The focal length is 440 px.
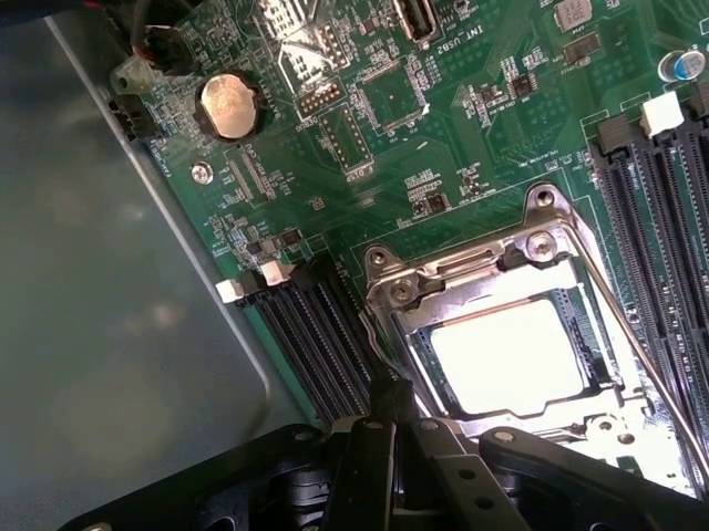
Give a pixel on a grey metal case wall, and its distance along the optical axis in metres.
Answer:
[100, 310], 0.126 metres

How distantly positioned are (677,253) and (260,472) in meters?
0.12

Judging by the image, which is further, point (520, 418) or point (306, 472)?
point (520, 418)

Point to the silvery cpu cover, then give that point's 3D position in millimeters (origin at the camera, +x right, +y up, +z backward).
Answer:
[499,272], at (45, -1, -135)

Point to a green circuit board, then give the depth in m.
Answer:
(444, 132), 0.129 m

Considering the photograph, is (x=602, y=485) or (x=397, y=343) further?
(x=397, y=343)

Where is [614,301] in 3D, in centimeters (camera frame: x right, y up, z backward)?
(7.0, -0.8, -11.6)

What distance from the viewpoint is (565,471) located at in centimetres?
8.4

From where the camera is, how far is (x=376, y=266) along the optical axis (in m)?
0.15

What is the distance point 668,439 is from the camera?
149 mm

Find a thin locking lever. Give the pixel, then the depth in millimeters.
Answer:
[635,341], 113 millimeters

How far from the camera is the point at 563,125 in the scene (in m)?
0.12

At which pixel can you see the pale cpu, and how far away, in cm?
(510, 356), 14.5 cm

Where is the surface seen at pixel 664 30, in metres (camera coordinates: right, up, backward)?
(0.076, 0.059, -0.106)

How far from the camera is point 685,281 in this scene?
12.5cm

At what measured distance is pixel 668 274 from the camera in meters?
0.13

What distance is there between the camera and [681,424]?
0.14 metres

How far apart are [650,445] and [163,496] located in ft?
0.52

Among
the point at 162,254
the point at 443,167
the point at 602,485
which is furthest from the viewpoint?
the point at 162,254

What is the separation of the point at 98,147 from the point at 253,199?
0.172ft

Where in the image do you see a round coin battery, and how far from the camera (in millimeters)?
[228, 106], 138 millimeters

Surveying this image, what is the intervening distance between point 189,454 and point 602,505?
0.378ft

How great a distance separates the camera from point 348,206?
0.482ft
